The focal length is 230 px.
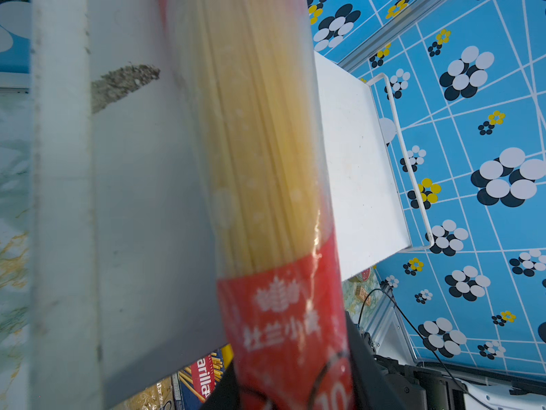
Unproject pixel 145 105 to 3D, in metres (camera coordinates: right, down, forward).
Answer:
(-0.054, -0.041, 0.103)

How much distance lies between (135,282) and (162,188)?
3.4 cm

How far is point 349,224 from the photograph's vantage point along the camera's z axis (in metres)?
0.18

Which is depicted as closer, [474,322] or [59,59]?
[59,59]

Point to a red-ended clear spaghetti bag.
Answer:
[270, 178]

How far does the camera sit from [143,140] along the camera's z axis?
0.10 m

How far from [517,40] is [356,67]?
0.38 metres

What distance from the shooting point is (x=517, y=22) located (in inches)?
16.26

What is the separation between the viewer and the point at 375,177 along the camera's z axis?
0.760ft

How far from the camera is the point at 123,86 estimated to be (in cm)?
10.0

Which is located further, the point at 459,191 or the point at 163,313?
the point at 459,191

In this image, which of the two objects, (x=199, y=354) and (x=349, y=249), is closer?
(x=199, y=354)

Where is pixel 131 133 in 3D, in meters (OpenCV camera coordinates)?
(-0.056, -0.027, 0.098)

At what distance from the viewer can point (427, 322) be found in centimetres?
77.6

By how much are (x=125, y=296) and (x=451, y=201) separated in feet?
2.54

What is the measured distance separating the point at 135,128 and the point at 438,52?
731 mm

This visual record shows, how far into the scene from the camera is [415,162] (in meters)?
0.65

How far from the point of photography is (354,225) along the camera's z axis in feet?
0.62
